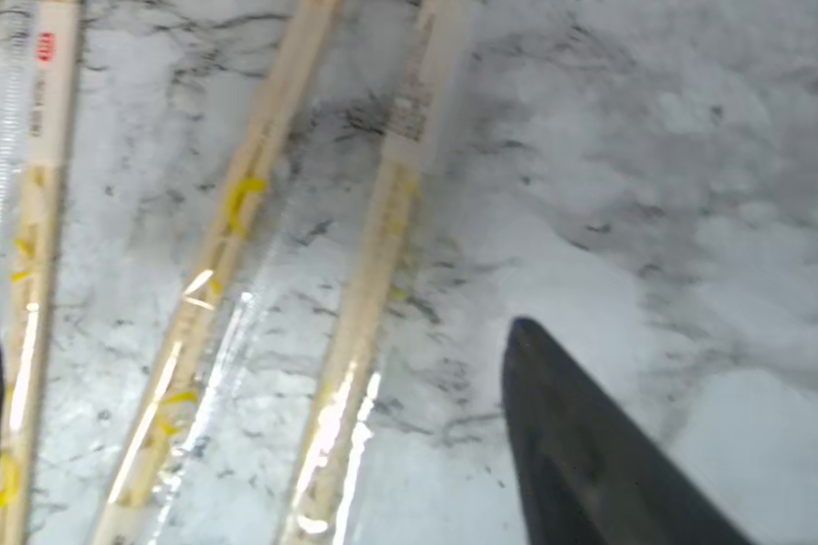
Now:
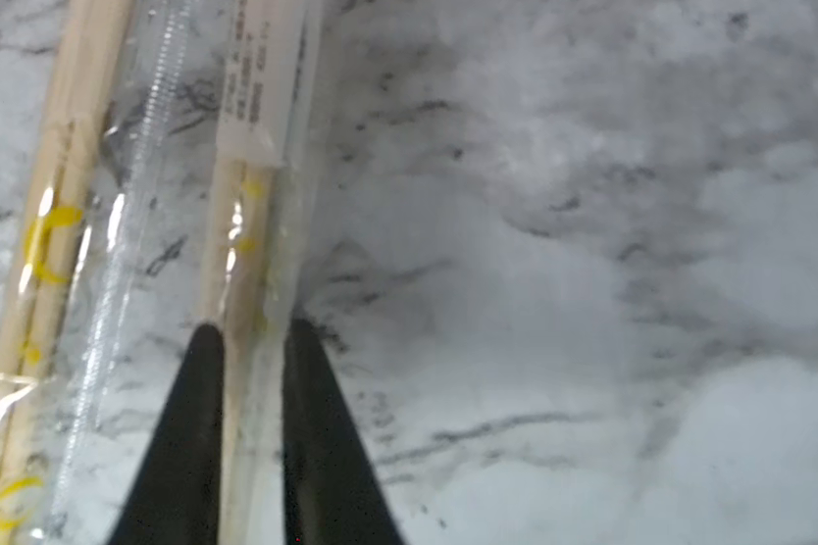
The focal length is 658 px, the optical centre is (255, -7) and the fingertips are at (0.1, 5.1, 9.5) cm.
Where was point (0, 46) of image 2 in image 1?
[227, 68]
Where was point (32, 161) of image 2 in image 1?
[234, 149]
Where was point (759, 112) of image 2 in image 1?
[735, 176]
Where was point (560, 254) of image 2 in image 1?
[597, 265]
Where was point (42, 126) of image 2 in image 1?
[246, 126]
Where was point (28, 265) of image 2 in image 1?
[223, 219]
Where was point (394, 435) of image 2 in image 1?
[468, 399]
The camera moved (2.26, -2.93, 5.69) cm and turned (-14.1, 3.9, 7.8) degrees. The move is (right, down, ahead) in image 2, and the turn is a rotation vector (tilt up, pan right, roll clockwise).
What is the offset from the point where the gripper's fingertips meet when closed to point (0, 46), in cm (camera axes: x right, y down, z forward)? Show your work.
Same point in image 1: (227, 68)
Lens distortion: small
Corrected for the turn = (227, 68) rotated by (14.1, -3.9, -7.8) degrees = (181, -88)
Disparity in x = 181 - 0 = 181 px
Pixels from centre = 181 - 255 = -74 px
Depth = (focal length * move right - pixels from centre * move ahead) / disparity = (658 * 2.26 - (-74) * 5.69) / 181 = (1487.08 - (-421.06)) / 181 = 1908.14 / 181 = 10.5 cm
Right of the camera = (x - centre x) * depth / focal length = (0 - 255) * 10.5 / 658 = -4.1 cm
Down from the camera = (y - centre y) * depth / focal length = (46 - (-7)) * 10.5 / 658 = 0.8 cm
From the fingertips = (right, down, depth) - fingertips = (-4.1, 0.8, 10.5) - (0.1, 5.1, 9.5) = (-4.2, -4.3, 1.0) cm
Is that point where the fingertips would close? no
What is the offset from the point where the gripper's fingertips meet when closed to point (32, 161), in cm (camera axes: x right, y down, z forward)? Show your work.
Same point in image 1: (234, 149)
Lens distortion: small
Corrected for the turn = (234, 149) rotated by (14.1, -3.9, -7.8) degrees = (200, -11)
Disparity in y = -11 - 161 = -172 px
Pixels from centre = -11 - (-7) = -4 px
Depth = (focal length * move down - pixels from centre * move ahead) / disparity = (658 * (-2.93) - (-4) * 5.69) / (-172) = (-1927.94 - (-22.76)) / (-172) = -1905.18 / (-172) = 11.1 cm
Right of the camera ≈ -3.7 cm
Down from the camera ≈ 2.6 cm
From the fingertips = (right, down, depth) - fingertips = (-3.7, 2.6, 11.1) - (0.1, 5.1, 9.5) = (-3.8, -2.5, 1.6) cm
Is that point where the fingertips would close? no
